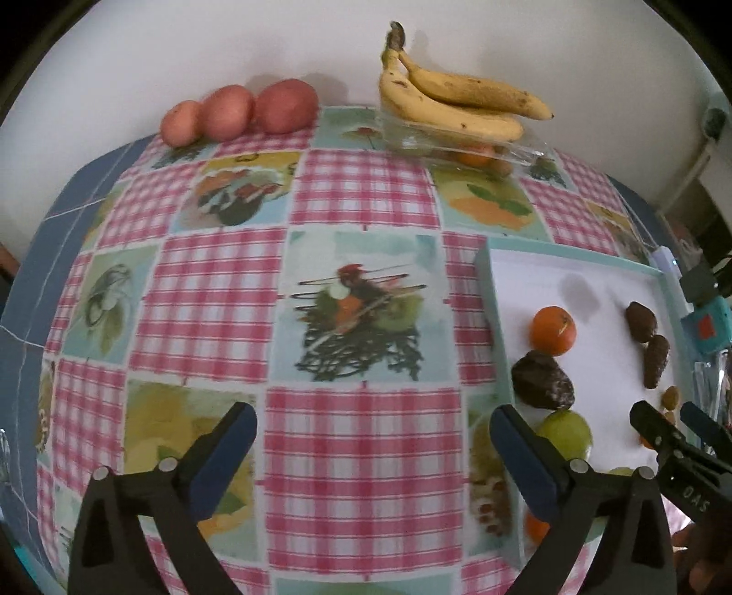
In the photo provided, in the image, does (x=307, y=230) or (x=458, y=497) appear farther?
(x=307, y=230)

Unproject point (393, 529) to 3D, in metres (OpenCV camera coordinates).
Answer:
(0.014, 0.125, 0.135)

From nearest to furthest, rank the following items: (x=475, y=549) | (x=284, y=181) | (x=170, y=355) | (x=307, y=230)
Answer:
(x=475, y=549) → (x=170, y=355) → (x=307, y=230) → (x=284, y=181)

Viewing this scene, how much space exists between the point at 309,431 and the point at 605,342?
255mm

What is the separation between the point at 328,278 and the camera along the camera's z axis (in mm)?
196

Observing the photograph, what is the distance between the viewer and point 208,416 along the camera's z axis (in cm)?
15.2

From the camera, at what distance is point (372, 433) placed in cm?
15.8

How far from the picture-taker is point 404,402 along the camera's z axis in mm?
167

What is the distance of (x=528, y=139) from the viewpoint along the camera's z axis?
0.232 m

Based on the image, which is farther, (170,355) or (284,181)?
(284,181)

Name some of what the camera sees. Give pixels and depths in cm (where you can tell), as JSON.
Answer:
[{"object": "orange", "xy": [474, 158]}, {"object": "tray", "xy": [485, 274], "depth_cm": 18.2}]

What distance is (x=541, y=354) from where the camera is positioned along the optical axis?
0.153m

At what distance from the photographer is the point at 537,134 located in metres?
0.320

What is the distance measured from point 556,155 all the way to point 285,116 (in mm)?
403

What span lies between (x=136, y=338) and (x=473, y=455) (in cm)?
26.1

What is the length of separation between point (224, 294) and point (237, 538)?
16.9 cm

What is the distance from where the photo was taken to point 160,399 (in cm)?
15.1

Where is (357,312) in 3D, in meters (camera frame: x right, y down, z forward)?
(-0.009, -0.006, 0.188)
